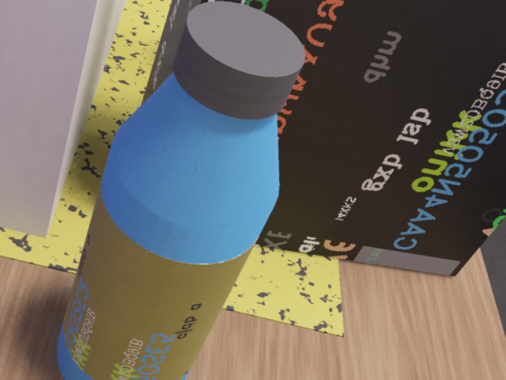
In this picture, how far from the camera is the bottle at (x=182, y=200) in cm?
18.1 cm
In this picture, how far from the camera is the spot at pixel (x=171, y=267) in cm?
19.5 cm
In this picture, how far from the camera is the spot at pixel (x=90, y=66) in cm?
27.0 cm
In this picture, how far from the camera is the spot at pixel (x=400, y=1) in cm?
24.1 cm
In this picture, how far from the camera is the spot at pixel (x=479, y=228) in cm?
33.0 cm
In this picture, how far from the camera is the spot at pixel (x=285, y=155) in cm?
28.6 cm
At what distance from the camera does the spot at pixel (x=483, y=332) appear in cm?
33.6 cm
What's the depth to the spot at pixel (x=319, y=299) in cm?
31.5 cm
